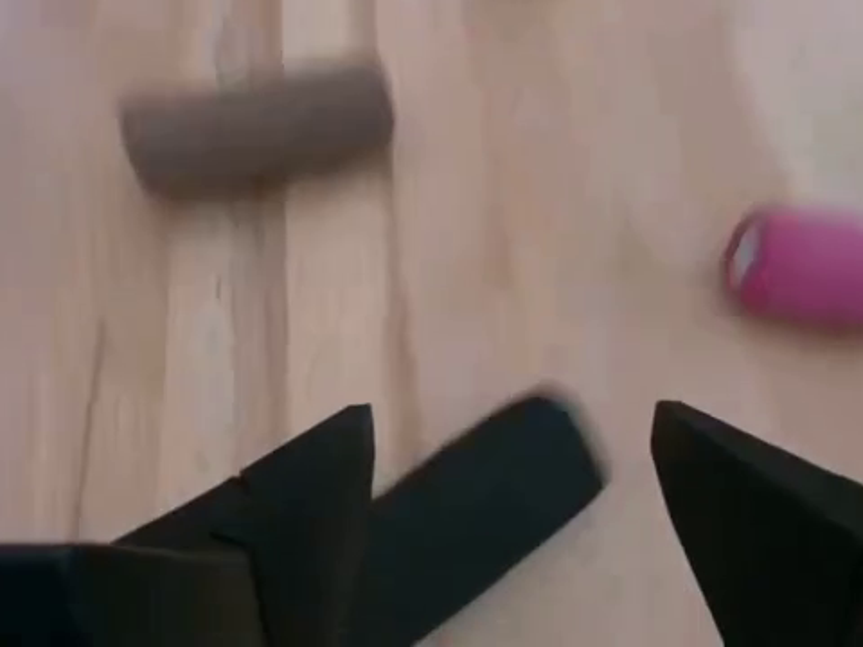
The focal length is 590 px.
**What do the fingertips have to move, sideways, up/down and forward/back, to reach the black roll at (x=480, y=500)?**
3 millimeters left, 56 millimeters down and 52 millimeters forward to reach the black roll at (x=480, y=500).

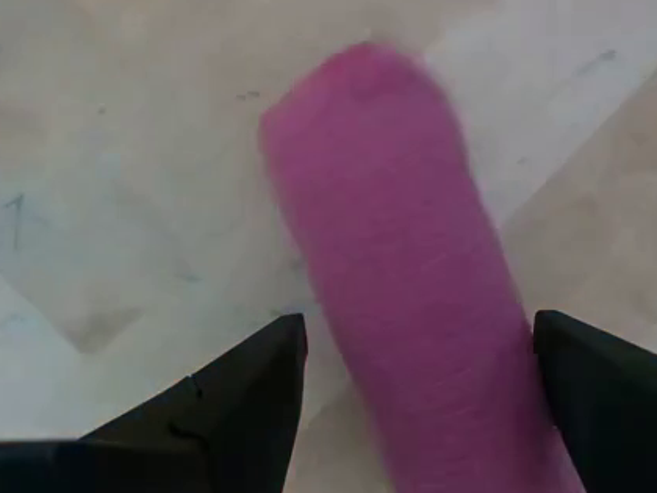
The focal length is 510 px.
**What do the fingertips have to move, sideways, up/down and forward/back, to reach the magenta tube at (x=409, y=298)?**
3 millimeters left, 8 millimeters up and 1 millimeter back to reach the magenta tube at (x=409, y=298).

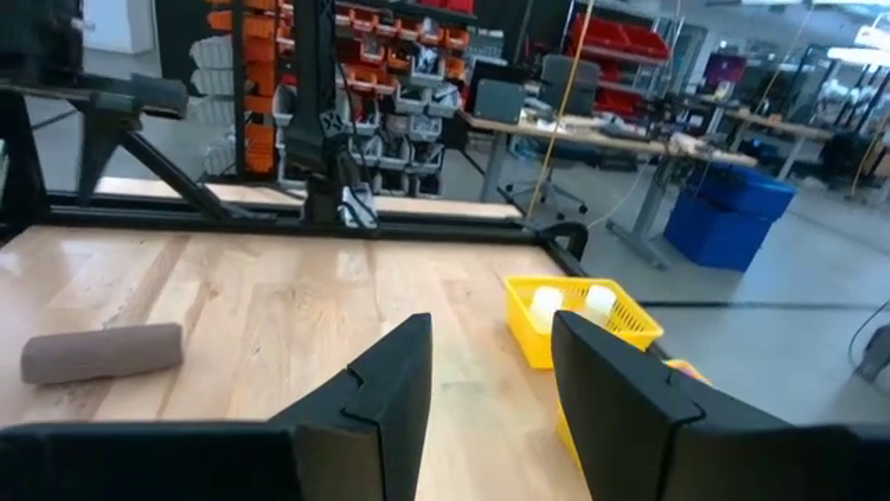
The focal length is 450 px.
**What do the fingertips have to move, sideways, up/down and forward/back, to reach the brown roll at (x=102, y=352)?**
293 millimeters left, 150 millimeters down and 218 millimeters forward to reach the brown roll at (x=102, y=352).

